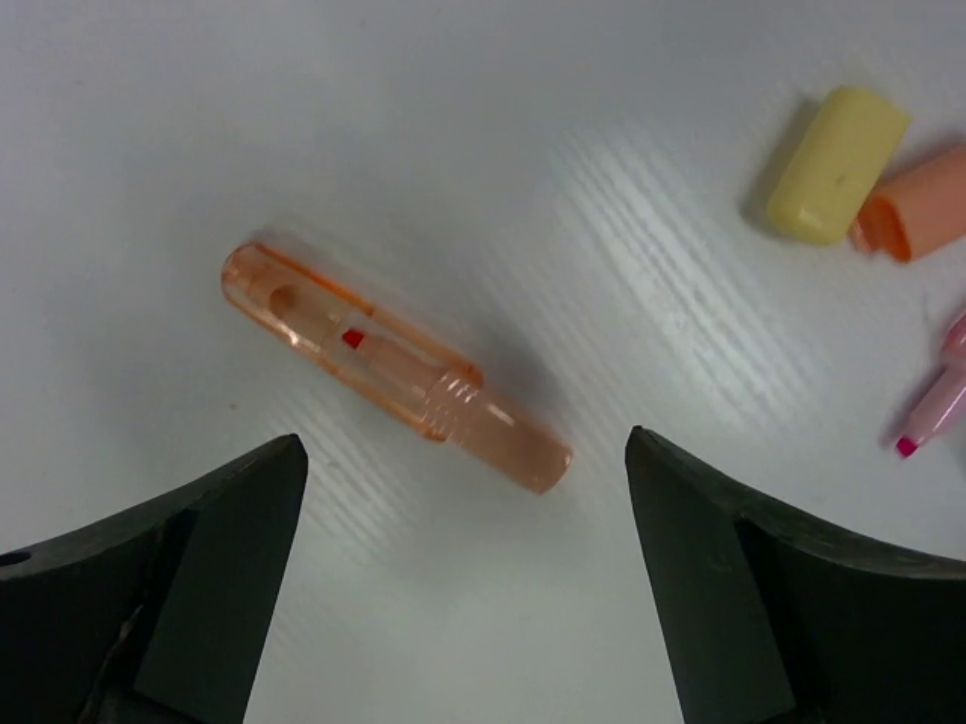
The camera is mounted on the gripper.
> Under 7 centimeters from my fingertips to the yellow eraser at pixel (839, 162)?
no
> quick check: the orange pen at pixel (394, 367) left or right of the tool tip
It's left for the orange pen at pixel (394, 367).
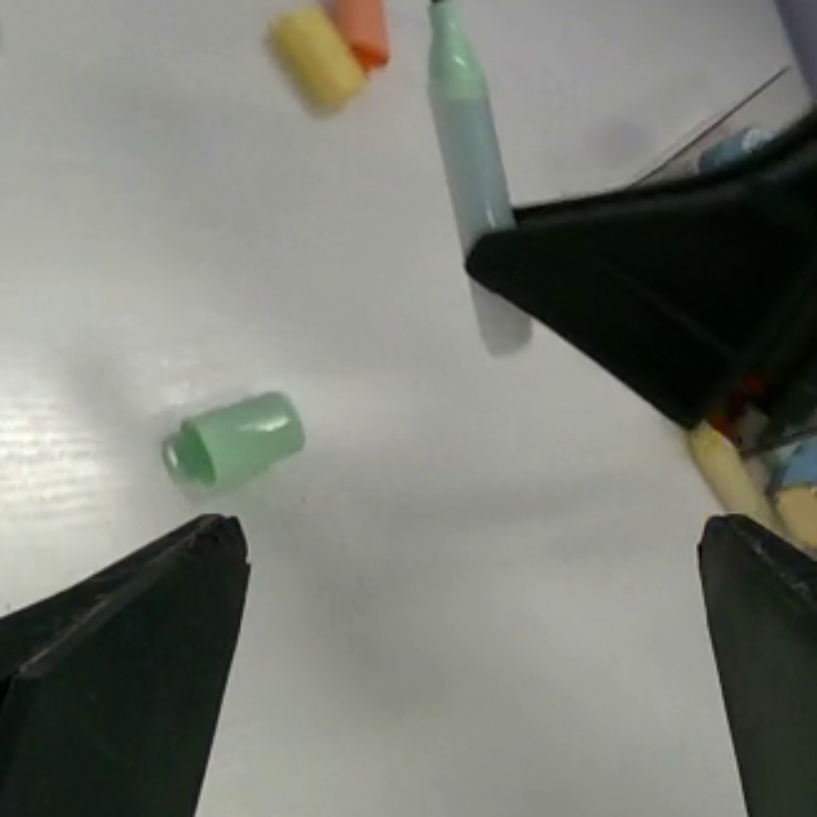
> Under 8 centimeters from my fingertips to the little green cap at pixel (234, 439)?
no
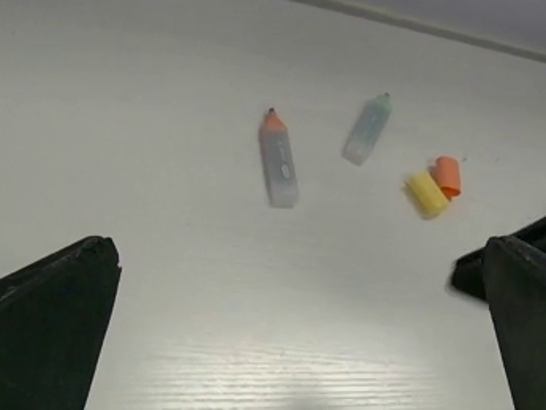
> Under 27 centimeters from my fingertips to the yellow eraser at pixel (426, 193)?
no
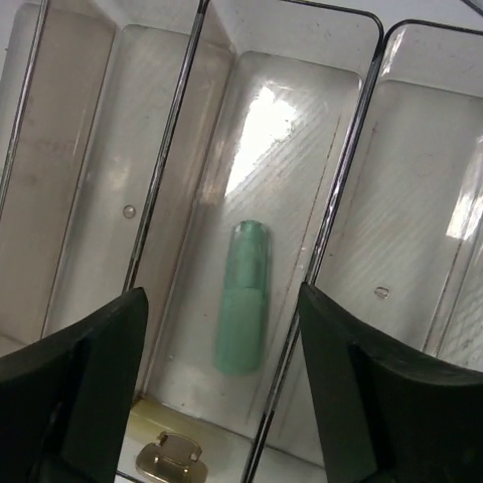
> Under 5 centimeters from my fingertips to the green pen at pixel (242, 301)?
no
